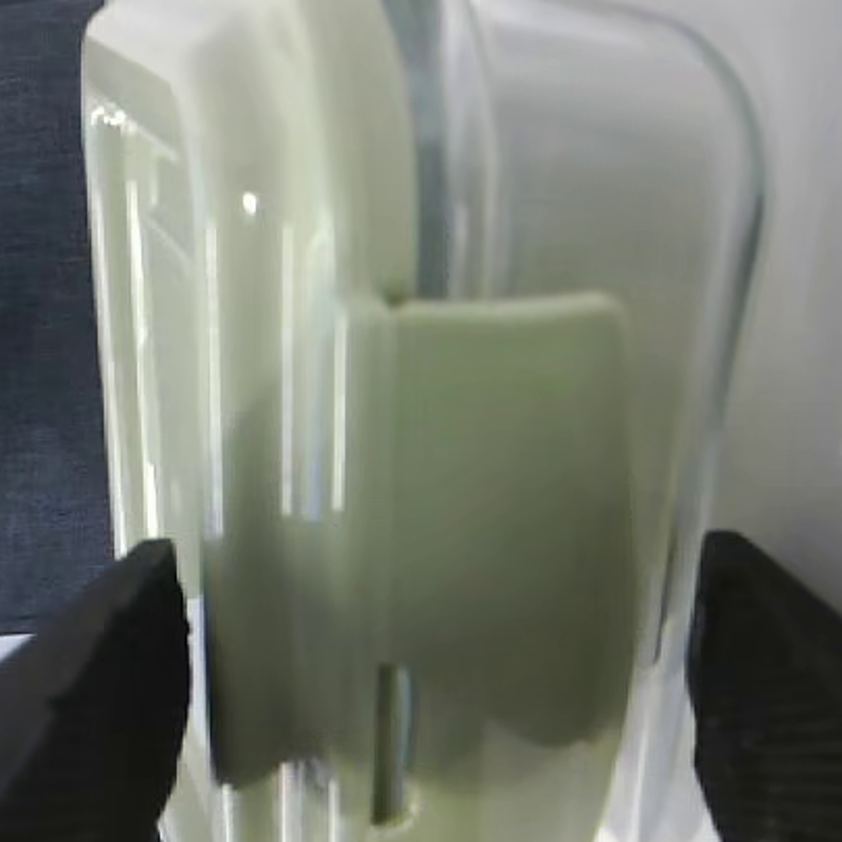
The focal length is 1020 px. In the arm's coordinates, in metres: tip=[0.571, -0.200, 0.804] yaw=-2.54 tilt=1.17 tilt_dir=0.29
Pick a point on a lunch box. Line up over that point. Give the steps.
Lunch box: at (414, 470)
Spot straight below the gripper: (431, 604)
Offset right in the image ~ 0.032 m
Offset up in the image ~ 0.023 m
Image right, in the arm's axes = (cos(yaw), sin(yaw)) = (cos(-2.54), sin(-2.54)) = (-0.824, -0.566)
Image up, in the arm's axes = (-sin(yaw), cos(yaw)) = (0.566, -0.824)
Move = offset right * image right + offset up * image up = 0.032 * (-0.824, -0.566) + 0.023 * (0.566, -0.824) = (-0.013, -0.037) m
Target = tip + move = (0.571, -0.200) + (-0.013, -0.037) = (0.558, -0.237) m
Distance to move = sqrt((-0.013)**2 + (-0.037)**2) = 0.039 m
Lined up already (within 0.02 m)? 0.039 >= 0.02, so no
